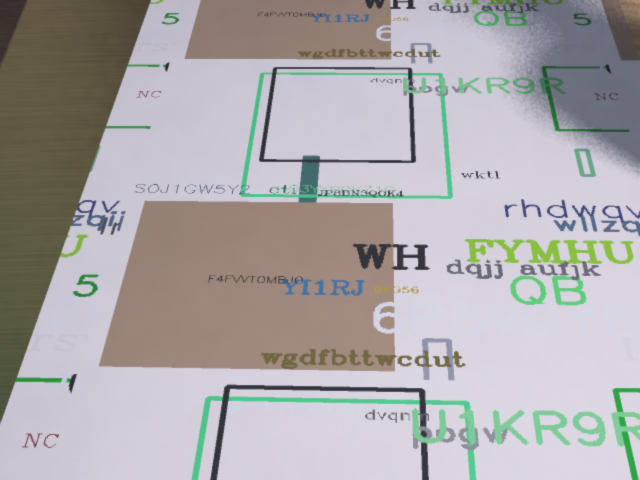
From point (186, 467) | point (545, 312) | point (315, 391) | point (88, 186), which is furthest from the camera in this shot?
point (88, 186)

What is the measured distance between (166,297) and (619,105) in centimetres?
19.5

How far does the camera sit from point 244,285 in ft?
1.149

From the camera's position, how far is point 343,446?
0.978 feet

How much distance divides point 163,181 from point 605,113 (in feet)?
0.554

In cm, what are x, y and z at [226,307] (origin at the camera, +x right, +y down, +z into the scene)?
(-2.9, 2.1, 34.2)

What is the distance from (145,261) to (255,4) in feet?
0.597

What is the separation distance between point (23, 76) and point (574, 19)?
23.5 centimetres

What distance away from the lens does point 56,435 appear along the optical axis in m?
0.303

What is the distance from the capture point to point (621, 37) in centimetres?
47.0

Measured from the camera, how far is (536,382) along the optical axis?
1.033ft

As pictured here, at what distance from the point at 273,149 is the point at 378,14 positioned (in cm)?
11.3

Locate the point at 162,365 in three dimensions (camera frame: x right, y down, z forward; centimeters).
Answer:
(-4.6, 3.6, 32.3)

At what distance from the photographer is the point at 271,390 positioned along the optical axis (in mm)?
315

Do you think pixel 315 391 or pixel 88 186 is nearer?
pixel 315 391

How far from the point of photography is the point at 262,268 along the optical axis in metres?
0.357

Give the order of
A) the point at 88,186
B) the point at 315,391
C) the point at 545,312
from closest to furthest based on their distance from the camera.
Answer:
the point at 315,391 < the point at 545,312 < the point at 88,186

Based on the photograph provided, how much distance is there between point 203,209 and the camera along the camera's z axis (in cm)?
38.2

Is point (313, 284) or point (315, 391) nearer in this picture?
point (315, 391)

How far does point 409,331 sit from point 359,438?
0.044 metres

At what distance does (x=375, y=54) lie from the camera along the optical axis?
46.3 cm

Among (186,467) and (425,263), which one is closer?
(186,467)

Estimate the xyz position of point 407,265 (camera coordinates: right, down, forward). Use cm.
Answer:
(2.8, 0.8, 35.6)
